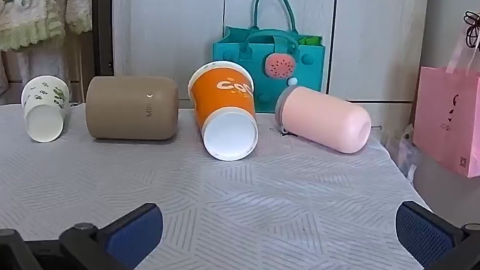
If the pink cup @ x=336, y=124 tows the brown cup @ x=125, y=108 behind it, which way is the pair heading in the image, right or left?
A. left
B. right
B.

A horizontal scan of the image sees the brown cup @ x=125, y=108 before the orange paper cup @ x=220, y=88. At which edge, left or right, does the scan finish?
A. right
B. left
A.

In the camera's image, would moving the pink cup @ x=336, y=124 straight to the left head it toward the orange paper cup @ x=220, y=88?
A. yes
B. no
A.

